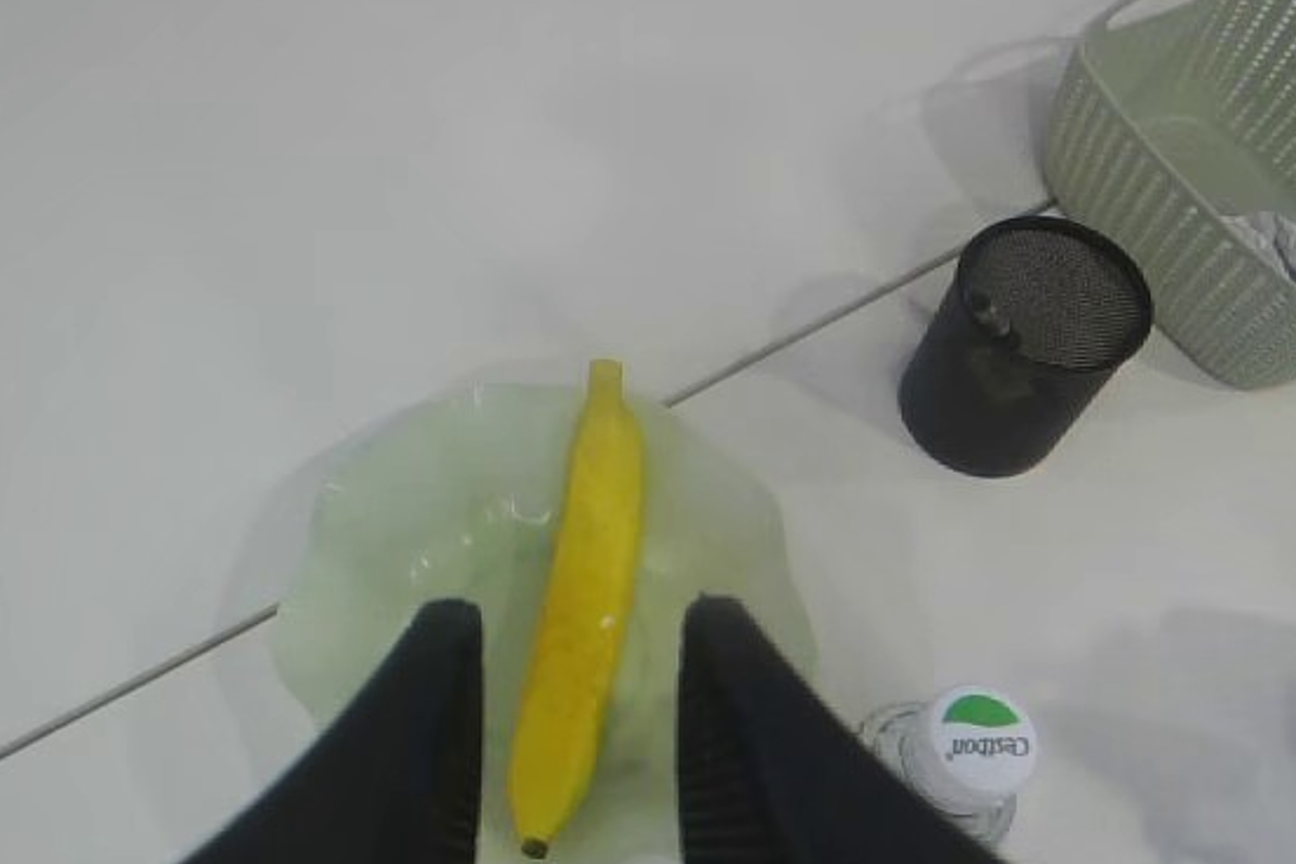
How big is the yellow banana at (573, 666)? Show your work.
Actual span ~ 18.7 cm
Edges: (536, 858), (626, 404)
Apparent span = sqrt((626 - 536)**2 + (858 - 404)**2) = 463 px
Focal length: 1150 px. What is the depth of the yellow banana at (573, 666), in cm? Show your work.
Depth = focal length * actual span / apparent span = 1150 * 18.7 / 463 = 46.4 cm
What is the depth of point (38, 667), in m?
0.52
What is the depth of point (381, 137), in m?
0.68
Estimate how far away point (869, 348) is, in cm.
60.9
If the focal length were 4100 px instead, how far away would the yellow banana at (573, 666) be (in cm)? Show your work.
Depth = focal length * actual span / apparent span = 4100 * 18.7 / 463 = 165.6 cm
